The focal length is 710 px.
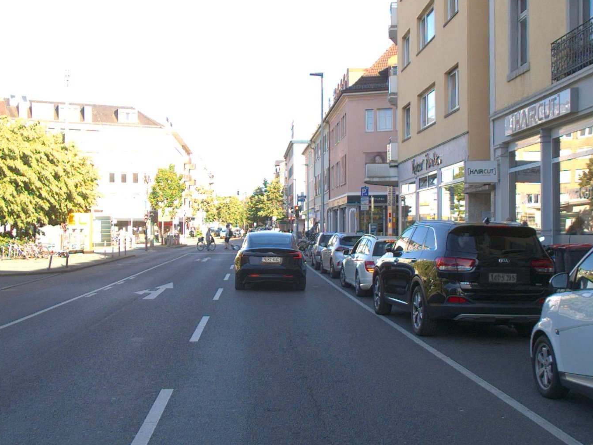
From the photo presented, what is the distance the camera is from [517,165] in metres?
20.3

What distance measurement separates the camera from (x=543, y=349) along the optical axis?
6895mm

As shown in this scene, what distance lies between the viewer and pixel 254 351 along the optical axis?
29.8 ft

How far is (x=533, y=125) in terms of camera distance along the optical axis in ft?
57.5

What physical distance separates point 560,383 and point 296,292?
1178 centimetres

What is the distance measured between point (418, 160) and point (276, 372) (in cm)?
2373

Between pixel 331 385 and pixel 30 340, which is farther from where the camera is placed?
pixel 30 340

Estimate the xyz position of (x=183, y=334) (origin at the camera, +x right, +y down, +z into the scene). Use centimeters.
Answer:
(-167, 158, 1042)

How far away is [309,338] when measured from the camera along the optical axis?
10.2m

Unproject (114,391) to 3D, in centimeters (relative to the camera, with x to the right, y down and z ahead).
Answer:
(-175, 154, 675)

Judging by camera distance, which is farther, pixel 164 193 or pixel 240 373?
pixel 164 193

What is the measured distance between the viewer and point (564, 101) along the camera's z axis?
623 inches

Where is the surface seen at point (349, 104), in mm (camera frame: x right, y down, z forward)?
(3984, -8400, 53236)

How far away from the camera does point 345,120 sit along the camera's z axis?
54844mm

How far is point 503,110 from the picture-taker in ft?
65.5

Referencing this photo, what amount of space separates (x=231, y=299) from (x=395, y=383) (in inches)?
351

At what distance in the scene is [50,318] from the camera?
12.4 meters

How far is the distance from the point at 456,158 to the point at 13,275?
16175 millimetres

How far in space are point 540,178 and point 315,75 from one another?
639 inches

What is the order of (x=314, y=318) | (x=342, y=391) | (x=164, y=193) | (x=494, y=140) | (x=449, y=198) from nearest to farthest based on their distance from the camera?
(x=342, y=391) < (x=314, y=318) < (x=494, y=140) < (x=449, y=198) < (x=164, y=193)

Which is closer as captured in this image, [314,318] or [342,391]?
[342,391]

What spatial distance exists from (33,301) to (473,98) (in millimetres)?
14864

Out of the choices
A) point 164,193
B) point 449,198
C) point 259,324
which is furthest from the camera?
point 164,193
